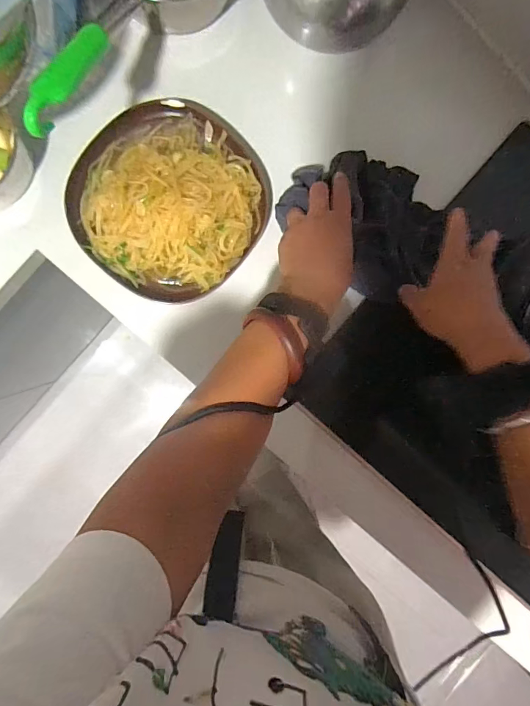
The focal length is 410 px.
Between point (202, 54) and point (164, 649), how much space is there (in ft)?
1.870

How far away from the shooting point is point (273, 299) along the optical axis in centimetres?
38.5

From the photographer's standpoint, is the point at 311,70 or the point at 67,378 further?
the point at 67,378

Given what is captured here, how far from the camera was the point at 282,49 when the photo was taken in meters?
0.492

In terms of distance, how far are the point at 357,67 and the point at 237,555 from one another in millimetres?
586

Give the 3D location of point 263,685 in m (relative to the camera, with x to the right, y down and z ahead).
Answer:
(-0.001, 0.168, 0.209)

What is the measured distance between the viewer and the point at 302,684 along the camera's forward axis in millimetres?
214

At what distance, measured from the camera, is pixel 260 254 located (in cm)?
51.2

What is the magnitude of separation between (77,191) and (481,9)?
1.728 ft

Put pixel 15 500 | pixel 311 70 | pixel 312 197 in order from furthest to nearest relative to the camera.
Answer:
pixel 15 500, pixel 311 70, pixel 312 197

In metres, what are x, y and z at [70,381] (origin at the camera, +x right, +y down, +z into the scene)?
(-0.581, 0.084, 1.227)

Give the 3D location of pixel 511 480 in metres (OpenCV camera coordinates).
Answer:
(0.186, 0.096, 0.311)

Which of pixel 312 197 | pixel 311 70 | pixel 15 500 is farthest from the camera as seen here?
pixel 15 500

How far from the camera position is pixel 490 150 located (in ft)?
1.687

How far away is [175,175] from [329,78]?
0.778 feet

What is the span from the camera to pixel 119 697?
0.575 ft

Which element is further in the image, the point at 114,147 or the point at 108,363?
the point at 108,363

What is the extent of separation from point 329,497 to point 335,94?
50.1 centimetres

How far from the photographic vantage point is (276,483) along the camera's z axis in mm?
767

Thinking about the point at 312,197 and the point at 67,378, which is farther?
the point at 67,378

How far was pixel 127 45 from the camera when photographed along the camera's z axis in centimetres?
46.9

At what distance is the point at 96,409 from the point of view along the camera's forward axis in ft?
4.156

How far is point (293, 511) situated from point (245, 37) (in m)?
0.686
